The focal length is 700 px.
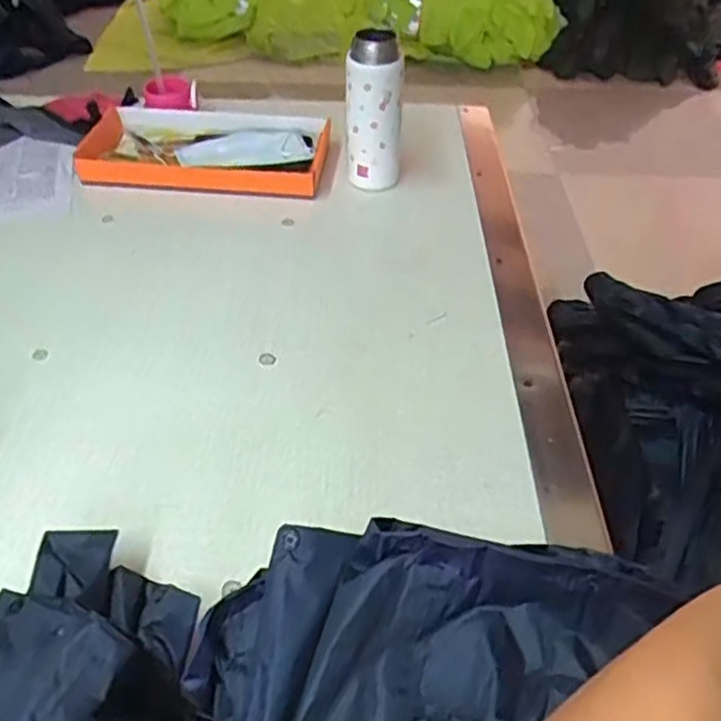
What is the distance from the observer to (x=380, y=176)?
35.58 inches

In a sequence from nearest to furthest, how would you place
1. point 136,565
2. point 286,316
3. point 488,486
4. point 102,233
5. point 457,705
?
point 457,705, point 136,565, point 488,486, point 286,316, point 102,233

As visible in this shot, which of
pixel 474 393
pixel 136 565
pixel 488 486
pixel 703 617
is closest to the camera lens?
pixel 703 617

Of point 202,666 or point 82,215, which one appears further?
point 82,215

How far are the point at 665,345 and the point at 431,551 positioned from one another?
0.62 metres

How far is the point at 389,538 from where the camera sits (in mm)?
394

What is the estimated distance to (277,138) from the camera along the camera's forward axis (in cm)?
96.3

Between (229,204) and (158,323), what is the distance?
215 millimetres

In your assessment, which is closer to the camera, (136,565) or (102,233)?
(136,565)

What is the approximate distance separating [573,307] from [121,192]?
664 millimetres

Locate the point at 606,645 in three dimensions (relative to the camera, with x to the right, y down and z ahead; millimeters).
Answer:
(138, 160, 390)

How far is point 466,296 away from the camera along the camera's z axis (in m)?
0.73

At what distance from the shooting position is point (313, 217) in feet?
2.81

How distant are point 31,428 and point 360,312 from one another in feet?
1.12

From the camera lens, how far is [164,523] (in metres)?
0.55

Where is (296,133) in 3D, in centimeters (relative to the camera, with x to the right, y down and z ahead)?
(-9.0, -31.7, 97.3)

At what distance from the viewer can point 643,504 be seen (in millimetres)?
847

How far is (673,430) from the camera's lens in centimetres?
88.6

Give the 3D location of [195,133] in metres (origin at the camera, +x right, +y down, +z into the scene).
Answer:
(-0.244, -0.336, 1.030)

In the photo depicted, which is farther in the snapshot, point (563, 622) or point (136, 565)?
point (136, 565)

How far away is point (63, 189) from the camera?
0.90 meters

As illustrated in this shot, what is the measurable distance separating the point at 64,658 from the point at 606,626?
288 mm

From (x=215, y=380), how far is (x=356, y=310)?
176 millimetres
